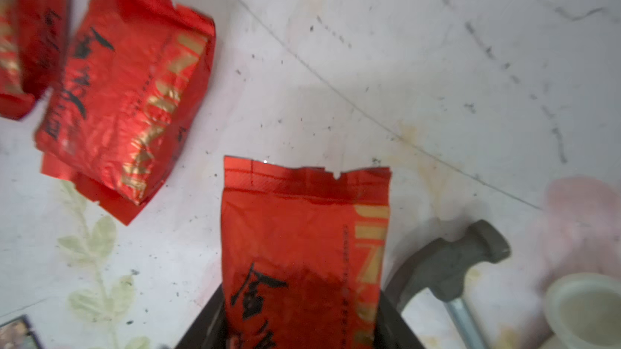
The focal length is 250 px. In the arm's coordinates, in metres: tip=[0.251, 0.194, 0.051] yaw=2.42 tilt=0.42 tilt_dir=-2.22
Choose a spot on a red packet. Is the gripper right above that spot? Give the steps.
Red packet: at (301, 263)
Spot straight below the gripper: (295, 290)
Gap right in the picture ≈ 0.003 m
Gap up in the picture ≈ 0.024 m
Picture right, in the arm's axes = (cos(yaw), sin(yaw)) = (cos(2.42), sin(2.42)) = (-0.751, 0.661)
Picture up, in the arm's axes = (-sin(yaw), cos(yaw)) = (-0.661, -0.751)
Move = gap right × picture right + gap up × picture up = 0.003 × (-0.751, 0.661) + 0.024 × (-0.661, -0.751) = (-0.018, -0.016) m
New position = tip + move = (0.251, 0.194) + (-0.018, -0.016) = (0.233, 0.178) m
Distance to move = √((-0.018)² + (-0.016)²) = 0.024 m
Lined up (within 0.02 m)? 0.024 ≥ 0.02, so no
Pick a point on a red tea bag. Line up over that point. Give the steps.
Red tea bag: at (130, 92)
Spot straight below the gripper: (295, 290)
Gap right in the picture ≈ -0.068 m
Gap up in the picture ≈ 0.071 m
Picture right, in the arm's axes = (cos(yaw), sin(yaw)) = (cos(2.42), sin(2.42)) = (-0.751, 0.661)
Picture up, in the arm's axes = (-sin(yaw), cos(yaw)) = (-0.661, -0.751)
Move = gap right × picture right + gap up × picture up = -0.068 × (-0.751, 0.661) + 0.071 × (-0.661, -0.751) = (0.004, -0.098) m
New position = tip + move = (0.251, 0.194) + (0.004, -0.098) = (0.255, 0.096) m
Distance to move = √(0.004² + (-0.098)²) = 0.098 m
Lined up before the move (within 0.02 m)? 0.098 ≥ 0.02, so no
